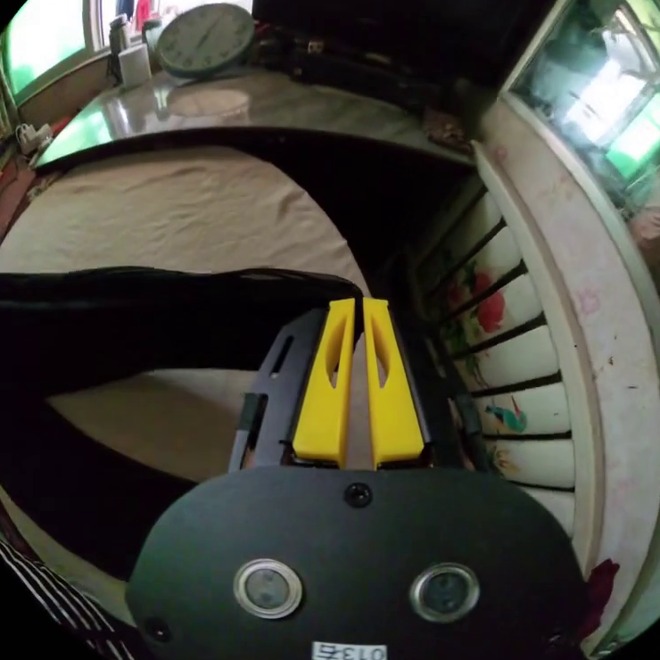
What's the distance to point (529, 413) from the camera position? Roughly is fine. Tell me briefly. Close to 46 centimetres.
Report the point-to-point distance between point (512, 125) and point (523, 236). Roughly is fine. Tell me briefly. approx 37 centimetres
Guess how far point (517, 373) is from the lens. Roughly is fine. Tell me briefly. It's roughly 50 centimetres from the lens.
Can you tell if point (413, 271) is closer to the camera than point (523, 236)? No.
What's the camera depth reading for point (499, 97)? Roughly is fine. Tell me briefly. 43 centimetres, roughly.
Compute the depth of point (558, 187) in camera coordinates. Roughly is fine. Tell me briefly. 36 centimetres from the camera.
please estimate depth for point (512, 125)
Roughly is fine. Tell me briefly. It's roughly 43 centimetres from the lens.
